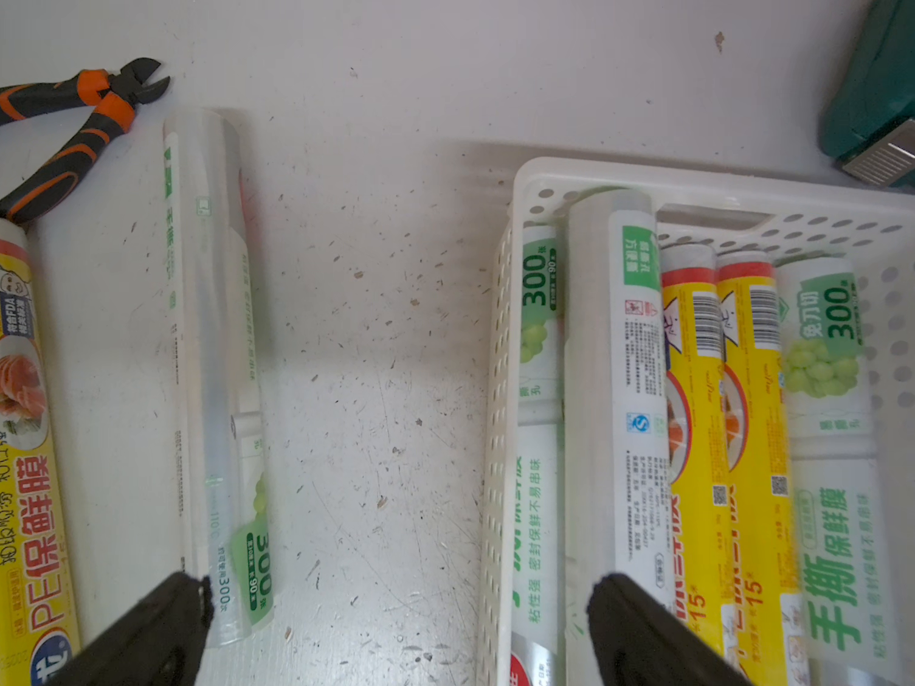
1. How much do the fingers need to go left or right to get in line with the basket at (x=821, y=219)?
24.6 centimetres right
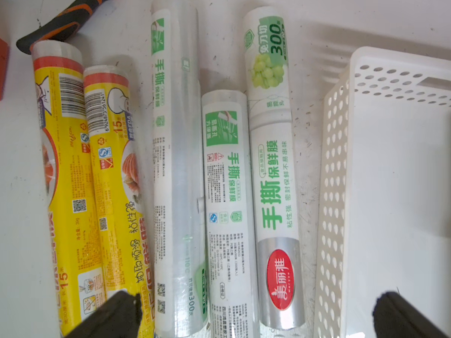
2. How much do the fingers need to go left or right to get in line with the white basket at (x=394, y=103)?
17.7 centimetres right
